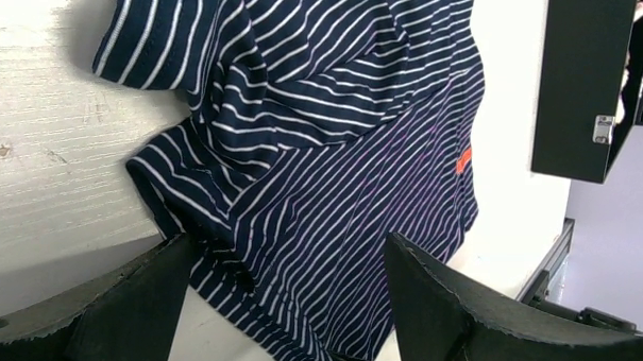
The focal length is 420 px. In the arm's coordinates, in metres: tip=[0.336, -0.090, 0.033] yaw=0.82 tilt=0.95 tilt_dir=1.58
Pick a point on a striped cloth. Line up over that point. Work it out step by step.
Striped cloth: at (310, 37)
Where the gripper would land: (247, 222)
Error right in the picture ≈ 0.033 m
Error up in the picture ≈ 0.072 m
Picture right, in the arm's axes = (cos(yaw), sin(yaw)) = (cos(0.82), sin(0.82)) = (0.682, 0.731)
Picture up, in the arm's axes = (-sin(yaw), cos(yaw)) = (-0.731, 0.682)
Move = error right × picture right + error up × picture up = 0.033 × (0.682, 0.731) + 0.072 × (-0.731, 0.682) = (-0.030, 0.073) m
Goal = tip + move = (0.336, -0.090) + (-0.030, 0.073) = (0.306, -0.017) m
Distance to move = √((-0.030)² + 0.073²) = 0.079 m
Lined up before moving (within 0.02 m)? 0.079 ≥ 0.02, so no
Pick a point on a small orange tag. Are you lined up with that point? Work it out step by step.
Small orange tag: at (464, 159)
Where the gripper would land: (247, 222)
Error right in the picture ≈ 0.216 m
Error up in the picture ≈ -0.009 m (measured in the arm's xy plane; from this camera angle, the point appears above the landing spot)
Picture right, in the arm's axes = (cos(yaw), sin(yaw)) = (cos(0.82), sin(0.82)) = (0.682, 0.731)
Picture up, in the arm's axes = (-sin(yaw), cos(yaw)) = (-0.731, 0.682)
Move = error right × picture right + error up × picture up = 0.216 × (0.682, 0.731) + (-0.009) × (-0.731, 0.682) = (0.154, 0.152) m
Goal = tip + move = (0.336, -0.090) + (0.154, 0.152) = (0.490, 0.062) m
Distance to move = √(0.154² + 0.152²) = 0.216 m
Lined up (within 0.02 m)? 0.216 ≥ 0.02, so no
